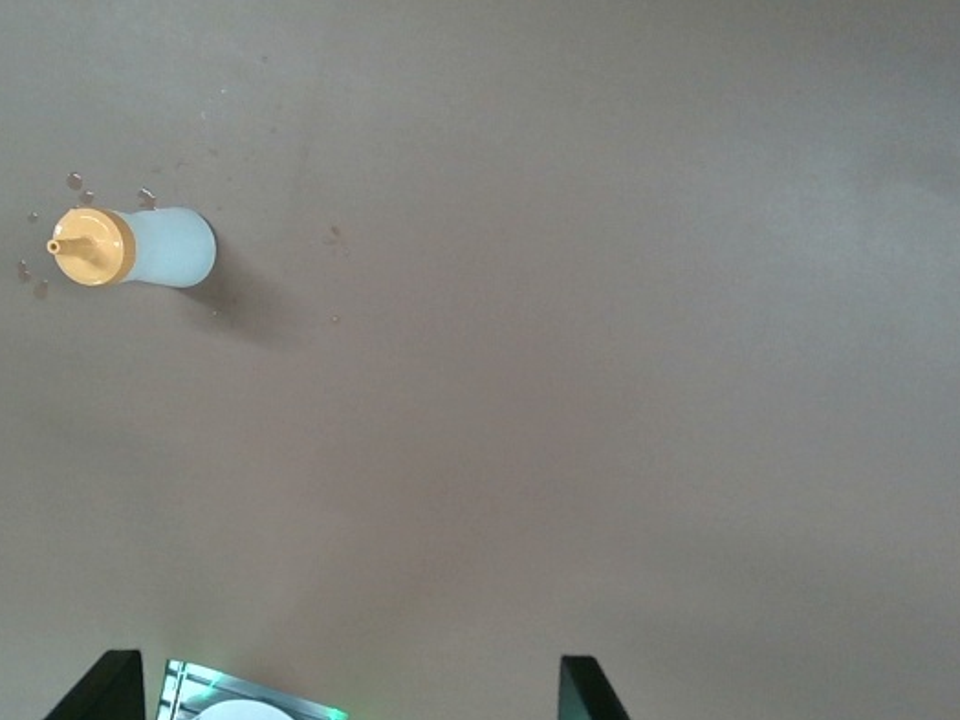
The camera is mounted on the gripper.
In the gripper's forward direction, the gap from the tips to the orange cap measures 0.345 m.
In end-effector coordinates, the vertical delta from the gripper's pointing axis to the orange cap is 0.137 m up.
The lateral move that lines the hand up with the orange cap is 0.202 m left.
